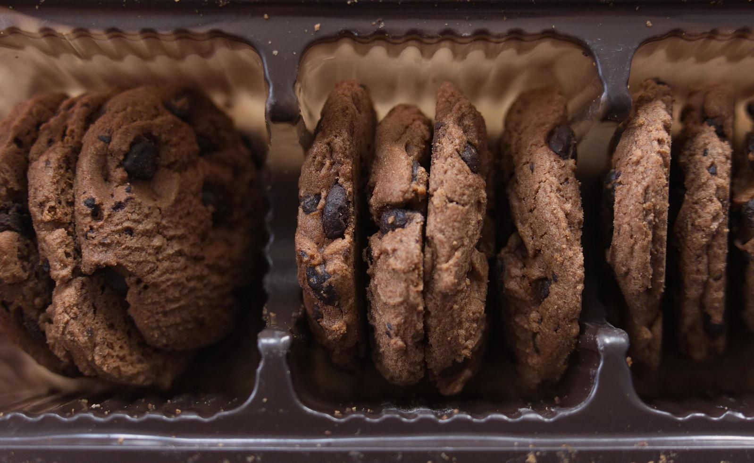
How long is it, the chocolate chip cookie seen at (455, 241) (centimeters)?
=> 5.4cm
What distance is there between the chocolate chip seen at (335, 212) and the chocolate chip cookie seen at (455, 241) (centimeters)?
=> 2.2cm
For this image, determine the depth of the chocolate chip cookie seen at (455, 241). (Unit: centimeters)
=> 10.3cm
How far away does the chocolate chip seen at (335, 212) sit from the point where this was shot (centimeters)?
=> 10.8cm
